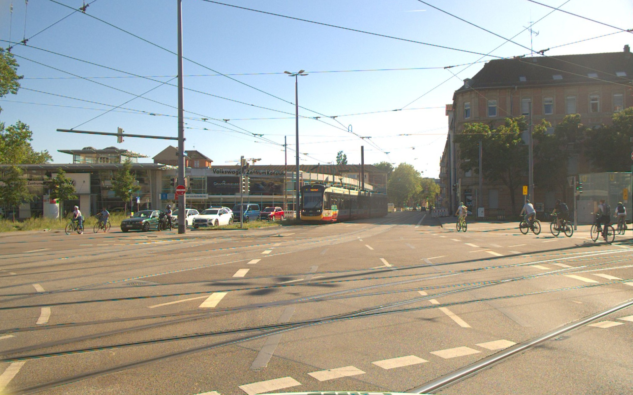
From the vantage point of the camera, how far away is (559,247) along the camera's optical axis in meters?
18.5

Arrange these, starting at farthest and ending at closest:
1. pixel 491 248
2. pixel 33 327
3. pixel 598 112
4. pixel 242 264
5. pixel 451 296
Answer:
pixel 598 112
pixel 491 248
pixel 242 264
pixel 451 296
pixel 33 327

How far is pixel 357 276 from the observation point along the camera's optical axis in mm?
11470

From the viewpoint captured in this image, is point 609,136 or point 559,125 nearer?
point 609,136

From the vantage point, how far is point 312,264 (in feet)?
44.7

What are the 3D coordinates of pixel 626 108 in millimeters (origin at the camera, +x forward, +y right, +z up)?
(55527, 31764, 8564)

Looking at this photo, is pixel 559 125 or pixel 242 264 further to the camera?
pixel 559 125

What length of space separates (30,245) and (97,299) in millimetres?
14692

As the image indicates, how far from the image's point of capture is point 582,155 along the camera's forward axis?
211 feet

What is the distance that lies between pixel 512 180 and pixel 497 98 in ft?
32.3

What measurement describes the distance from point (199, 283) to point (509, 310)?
19.0 feet

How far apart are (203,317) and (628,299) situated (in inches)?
256

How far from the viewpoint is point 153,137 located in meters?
31.4

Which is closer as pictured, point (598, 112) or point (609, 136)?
point (609, 136)

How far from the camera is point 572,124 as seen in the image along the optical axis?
56288 millimetres

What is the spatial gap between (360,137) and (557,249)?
19.8m

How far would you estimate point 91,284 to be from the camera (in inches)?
412

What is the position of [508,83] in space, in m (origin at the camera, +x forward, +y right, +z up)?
(65.88, 23.18, 13.07)

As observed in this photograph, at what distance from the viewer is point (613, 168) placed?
5648 cm

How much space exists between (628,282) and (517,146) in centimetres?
4885

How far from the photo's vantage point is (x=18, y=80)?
5726 cm

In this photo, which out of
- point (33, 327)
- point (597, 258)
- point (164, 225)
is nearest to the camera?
point (33, 327)

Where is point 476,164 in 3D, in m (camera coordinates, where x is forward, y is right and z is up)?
(60.04, 17.49, 3.23)
